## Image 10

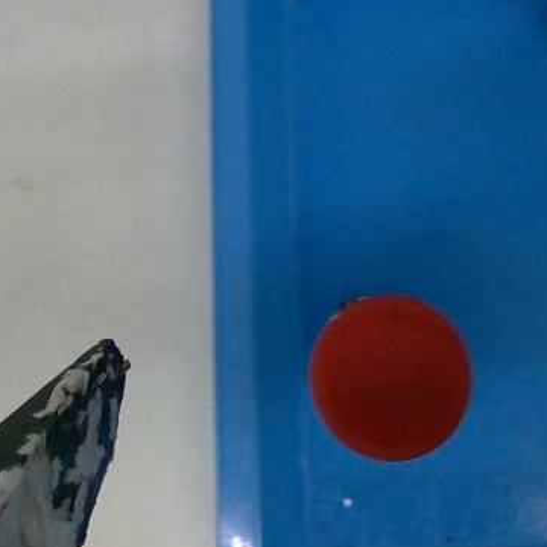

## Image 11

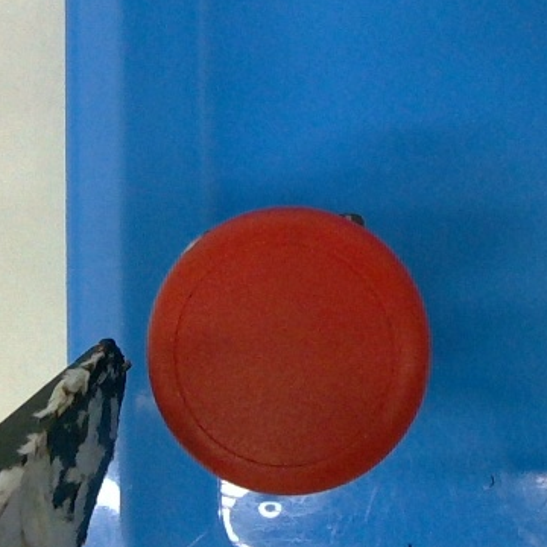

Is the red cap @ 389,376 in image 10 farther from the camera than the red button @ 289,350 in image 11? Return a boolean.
true
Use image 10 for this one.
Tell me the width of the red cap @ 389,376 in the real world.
3.8 cm
